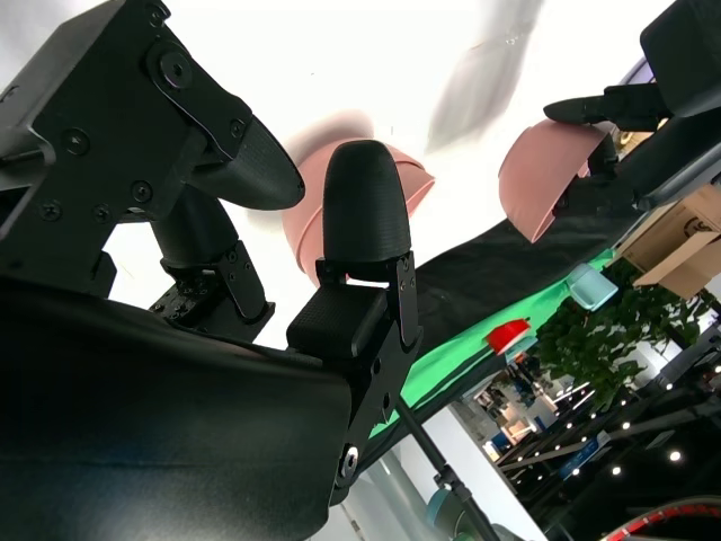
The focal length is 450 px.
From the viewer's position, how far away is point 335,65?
0.286 meters

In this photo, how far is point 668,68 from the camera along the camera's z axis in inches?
8.46

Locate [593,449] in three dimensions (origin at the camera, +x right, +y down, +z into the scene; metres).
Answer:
(2.905, 2.215, 5.565)

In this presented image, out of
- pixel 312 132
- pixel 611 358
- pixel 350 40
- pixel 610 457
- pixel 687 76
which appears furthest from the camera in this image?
pixel 610 457

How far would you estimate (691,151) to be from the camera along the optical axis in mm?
292

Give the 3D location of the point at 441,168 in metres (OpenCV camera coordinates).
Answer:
(0.085, -0.116, 0.486)

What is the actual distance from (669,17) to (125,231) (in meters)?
0.317

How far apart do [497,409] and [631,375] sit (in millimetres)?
3161

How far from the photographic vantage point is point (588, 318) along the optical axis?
3.234 meters

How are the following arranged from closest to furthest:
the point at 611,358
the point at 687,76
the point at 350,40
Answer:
the point at 687,76 → the point at 350,40 → the point at 611,358

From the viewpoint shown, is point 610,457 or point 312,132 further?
point 610,457

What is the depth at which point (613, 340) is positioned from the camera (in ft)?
10.706

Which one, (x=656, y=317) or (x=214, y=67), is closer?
(x=214, y=67)

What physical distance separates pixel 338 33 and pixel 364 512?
181.0cm

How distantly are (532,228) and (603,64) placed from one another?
0.970 feet

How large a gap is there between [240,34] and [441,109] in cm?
21.8

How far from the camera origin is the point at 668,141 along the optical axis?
0.299 metres

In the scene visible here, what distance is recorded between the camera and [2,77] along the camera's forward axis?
7.03 inches

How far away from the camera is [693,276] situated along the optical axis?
1.777m

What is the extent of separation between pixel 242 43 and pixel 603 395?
3.733m

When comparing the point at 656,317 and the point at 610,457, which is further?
the point at 610,457

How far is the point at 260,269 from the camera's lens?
1.332 feet

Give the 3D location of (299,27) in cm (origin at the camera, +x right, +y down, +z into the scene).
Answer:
(-3.6, -13.9, 24.9)
